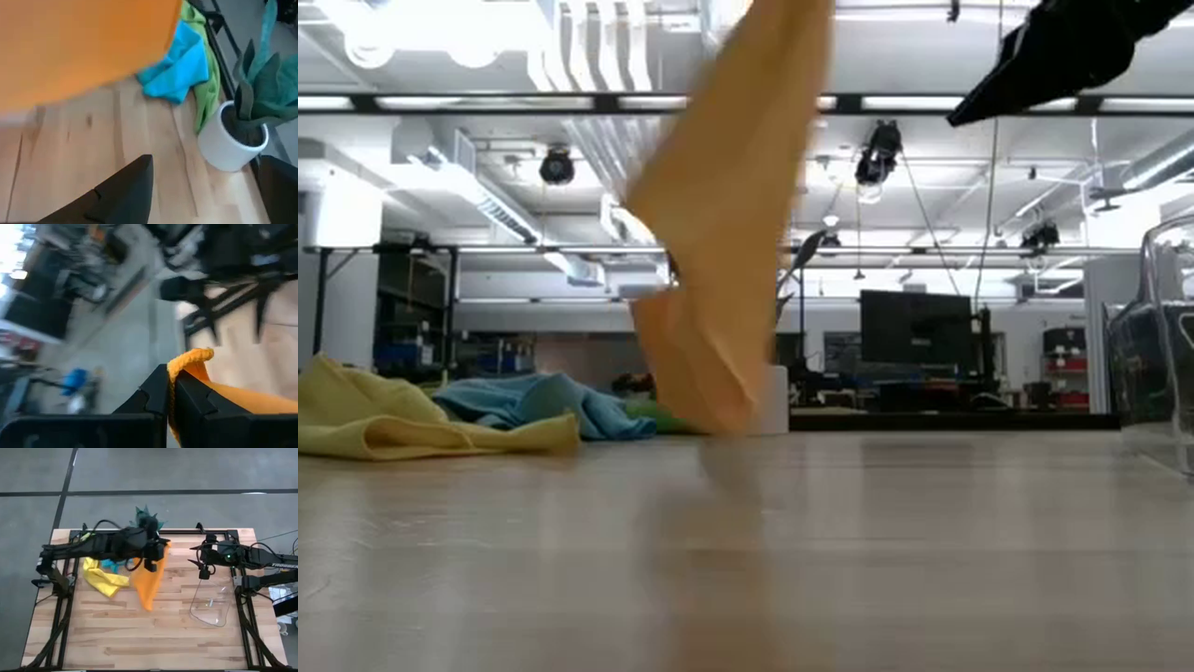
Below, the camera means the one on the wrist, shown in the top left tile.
(1) Question for the scene: gripper goes 50 cm ahead in its facing direction — is the potted plant @ x=256, y=105 still beyond it? Format: JSON
Solution: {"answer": false}
(2) how far ahead along the gripper direction is the green towel @ x=208, y=97
In cm, please. Format: JSON
Solution: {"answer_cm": 38.2}
(3) Is the closest approach of the TCP's axis to the potted plant @ x=256, y=105 within 5 cm? Format: JSON
Solution: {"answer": false}
